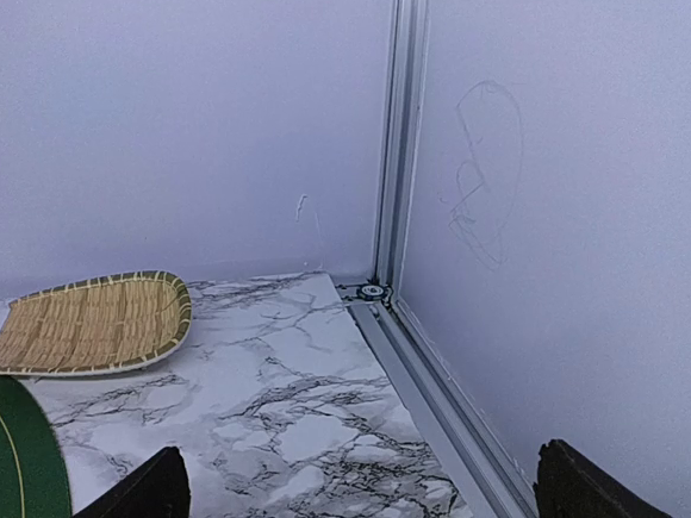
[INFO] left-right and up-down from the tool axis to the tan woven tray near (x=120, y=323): Left: 23.8 cm; down: 11.9 cm.
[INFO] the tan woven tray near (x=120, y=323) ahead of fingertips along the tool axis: 23.7 cm.
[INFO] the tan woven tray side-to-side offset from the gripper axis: Left: 23.8 cm.
